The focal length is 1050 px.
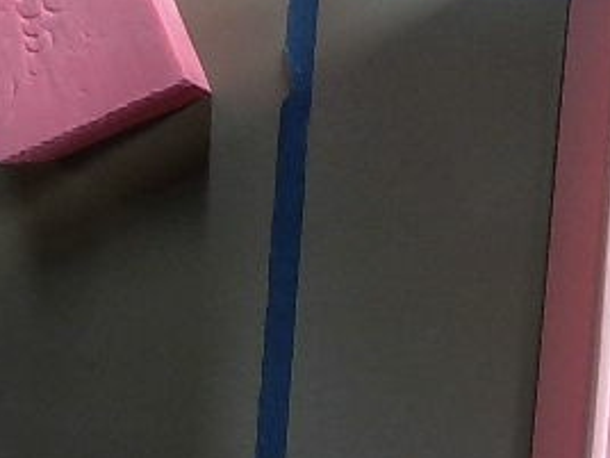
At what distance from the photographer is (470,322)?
1.149ft

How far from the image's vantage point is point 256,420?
355 mm

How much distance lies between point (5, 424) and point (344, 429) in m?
0.113

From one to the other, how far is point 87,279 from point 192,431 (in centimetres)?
6.1

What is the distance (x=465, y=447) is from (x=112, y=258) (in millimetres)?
131

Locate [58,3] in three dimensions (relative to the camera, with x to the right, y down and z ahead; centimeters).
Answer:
(-7.0, -6.3, 29.0)

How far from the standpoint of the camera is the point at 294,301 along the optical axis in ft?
1.154

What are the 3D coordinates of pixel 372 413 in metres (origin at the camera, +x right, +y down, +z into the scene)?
(0.022, 0.060, 0.353)

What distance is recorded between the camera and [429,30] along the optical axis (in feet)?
1.129

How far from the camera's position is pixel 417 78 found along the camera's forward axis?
1.133 feet

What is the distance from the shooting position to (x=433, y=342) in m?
0.351

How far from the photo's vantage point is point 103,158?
1.151 feet

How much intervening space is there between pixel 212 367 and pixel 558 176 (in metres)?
0.129

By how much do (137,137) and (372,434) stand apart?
12.4 centimetres

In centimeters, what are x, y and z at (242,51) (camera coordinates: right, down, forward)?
(-2.1, -5.9, 34.7)

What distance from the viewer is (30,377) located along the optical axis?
1.170 ft

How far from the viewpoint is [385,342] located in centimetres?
35.2

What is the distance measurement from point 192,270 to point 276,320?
32 mm
